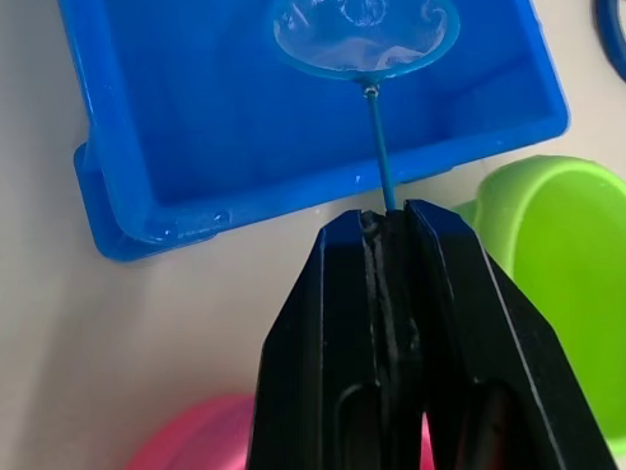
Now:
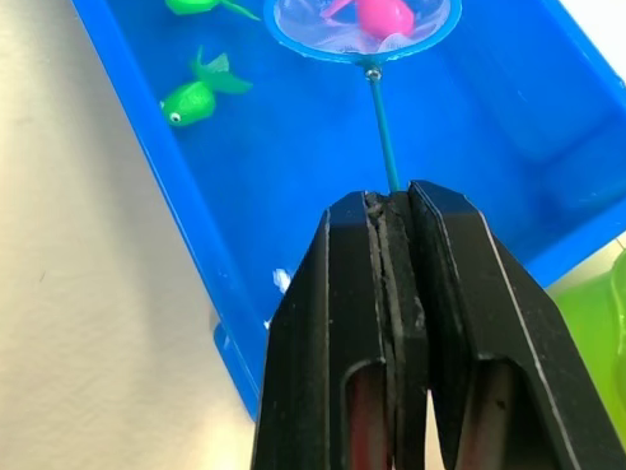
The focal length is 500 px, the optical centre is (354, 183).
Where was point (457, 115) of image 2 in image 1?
hidden
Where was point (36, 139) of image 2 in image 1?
out of view
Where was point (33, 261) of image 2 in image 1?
out of view
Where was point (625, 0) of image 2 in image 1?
out of view
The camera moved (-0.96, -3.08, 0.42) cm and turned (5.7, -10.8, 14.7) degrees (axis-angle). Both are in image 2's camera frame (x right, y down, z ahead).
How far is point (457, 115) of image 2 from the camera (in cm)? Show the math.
Same point in image 1: hidden, so can't triangulate
Depth by eye ~ 27.3 cm
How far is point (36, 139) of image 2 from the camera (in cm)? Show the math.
Same point in image 1: out of view, so can't triangulate
Depth by eye ~ 22.0 cm
